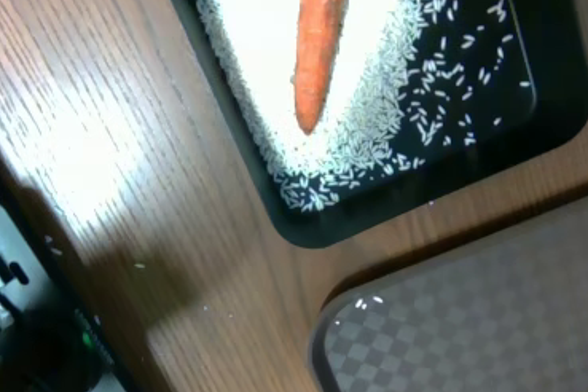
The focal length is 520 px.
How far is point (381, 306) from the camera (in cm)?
35.1
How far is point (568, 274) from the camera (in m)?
0.349
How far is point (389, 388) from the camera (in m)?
0.371
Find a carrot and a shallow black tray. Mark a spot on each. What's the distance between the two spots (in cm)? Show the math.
Carrot: pixel (313, 53), depth ≈ 28.0 cm
Shallow black tray: pixel (560, 104), depth ≈ 29.6 cm
Gap in the image plane ≈ 14.6 cm
Depth gap = 29.6 − 28.0 = 1.6 cm
Straight-line distance = √(gap in the image plane² + depth gap²) = √(14.6² + 1.6²) = 14.7 cm
